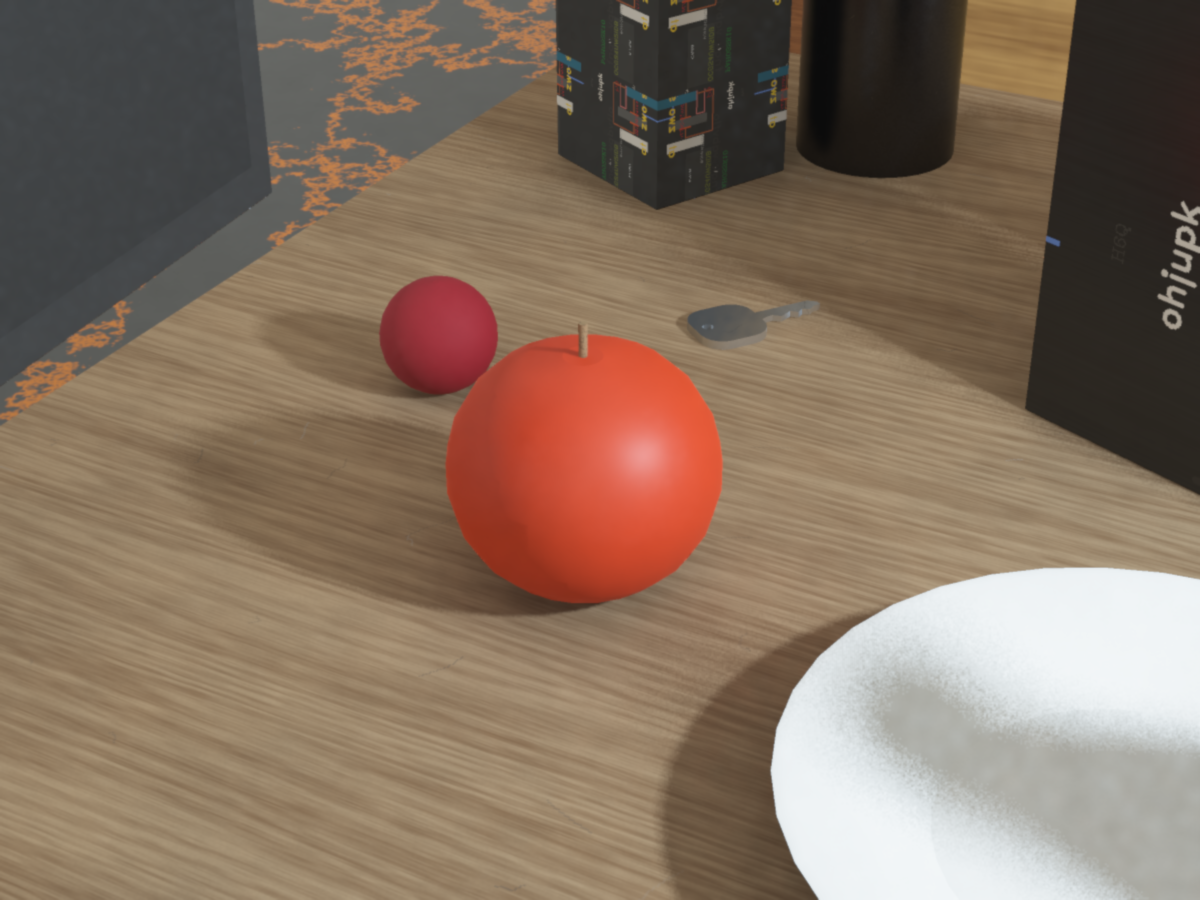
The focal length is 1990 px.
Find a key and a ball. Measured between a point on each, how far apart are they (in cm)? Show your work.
Key: pixel (740, 323), depth ≈ 71.2 cm
Ball: pixel (438, 335), depth ≈ 65.1 cm
Difference in the image plane ≈ 10.3 cm
Depth difference = 71.2 - 65.1 = 6.1 cm
Distance = sqrt(difference in the image plane^2 + depth difference^2) = sqrt(10.3^2 + 6.1^2) = 12.0 cm
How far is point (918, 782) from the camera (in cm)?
49.8
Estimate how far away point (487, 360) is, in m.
0.66
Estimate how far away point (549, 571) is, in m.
0.54
